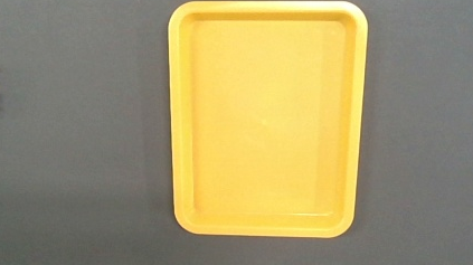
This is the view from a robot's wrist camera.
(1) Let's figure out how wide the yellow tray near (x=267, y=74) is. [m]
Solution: 0.264 meters.
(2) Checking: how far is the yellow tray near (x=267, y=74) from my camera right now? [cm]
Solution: 61.6 centimeters.
